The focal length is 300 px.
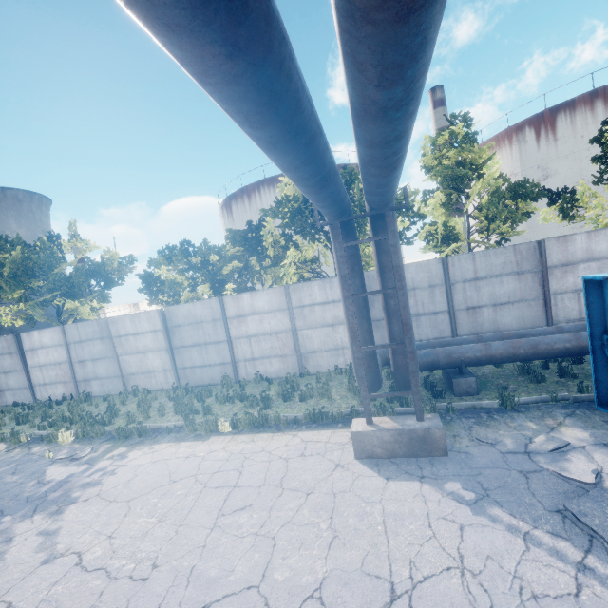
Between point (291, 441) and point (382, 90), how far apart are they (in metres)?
7.22

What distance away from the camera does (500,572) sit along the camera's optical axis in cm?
354

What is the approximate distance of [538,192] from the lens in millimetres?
14531

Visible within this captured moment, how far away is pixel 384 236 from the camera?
5.81 m

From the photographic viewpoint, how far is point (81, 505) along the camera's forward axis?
247 inches

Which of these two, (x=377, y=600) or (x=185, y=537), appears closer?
(x=377, y=600)

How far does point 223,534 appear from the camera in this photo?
485 centimetres

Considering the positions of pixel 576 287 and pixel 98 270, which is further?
pixel 98 270

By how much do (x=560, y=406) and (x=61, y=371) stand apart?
64.9 ft

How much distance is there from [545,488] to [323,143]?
582 centimetres

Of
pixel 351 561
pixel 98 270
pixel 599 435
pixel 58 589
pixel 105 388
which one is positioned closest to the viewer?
pixel 351 561

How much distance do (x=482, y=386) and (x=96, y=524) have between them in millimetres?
9445

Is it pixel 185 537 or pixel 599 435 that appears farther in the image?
pixel 599 435

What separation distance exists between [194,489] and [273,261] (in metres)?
11.1

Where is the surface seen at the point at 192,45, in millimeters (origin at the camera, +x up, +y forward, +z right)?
(1119, 1313, -482)

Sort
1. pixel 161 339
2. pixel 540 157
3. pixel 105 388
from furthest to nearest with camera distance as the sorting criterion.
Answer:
pixel 540 157 > pixel 105 388 > pixel 161 339

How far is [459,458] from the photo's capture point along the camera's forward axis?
18.6ft

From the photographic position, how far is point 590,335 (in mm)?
6121

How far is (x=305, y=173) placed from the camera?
310 centimetres

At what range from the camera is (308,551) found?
4270mm

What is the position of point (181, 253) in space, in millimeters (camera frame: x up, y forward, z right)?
(3148, 18828, -7561)

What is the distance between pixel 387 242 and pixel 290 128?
4.45 metres

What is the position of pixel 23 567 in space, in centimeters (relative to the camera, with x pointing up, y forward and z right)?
(-425, 491, -453)
